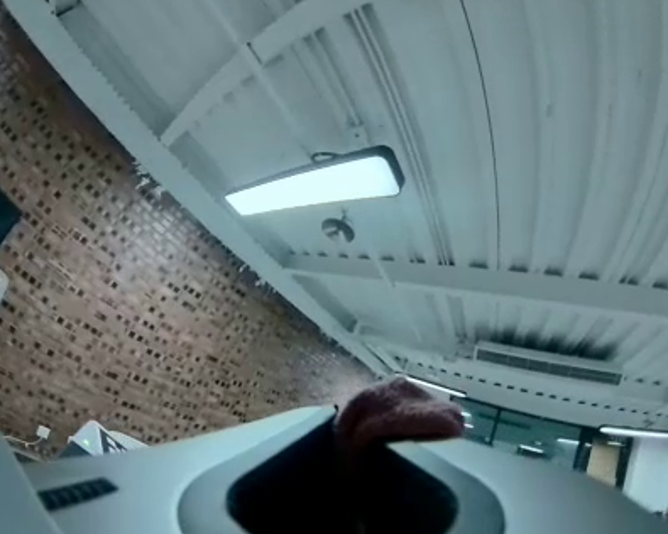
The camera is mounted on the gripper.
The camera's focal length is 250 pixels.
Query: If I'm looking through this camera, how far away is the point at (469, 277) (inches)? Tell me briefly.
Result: Along the camera's viewing axis, the point at (469, 277) is 63.9 inches out.
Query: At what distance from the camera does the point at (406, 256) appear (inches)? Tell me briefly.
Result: The z-distance from the camera to the point at (406, 256) is 76.0 inches.
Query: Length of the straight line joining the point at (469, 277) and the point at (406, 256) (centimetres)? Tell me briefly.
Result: The distance separating the point at (469, 277) and the point at (406, 256) is roughly 50.4 centimetres.
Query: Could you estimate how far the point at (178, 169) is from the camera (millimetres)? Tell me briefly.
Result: The point at (178, 169) appears at a camera distance of 1824 millimetres.
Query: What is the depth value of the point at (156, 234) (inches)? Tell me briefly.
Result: The depth of the point at (156, 234) is 68.9 inches.
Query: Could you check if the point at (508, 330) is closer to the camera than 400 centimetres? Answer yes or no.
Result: yes
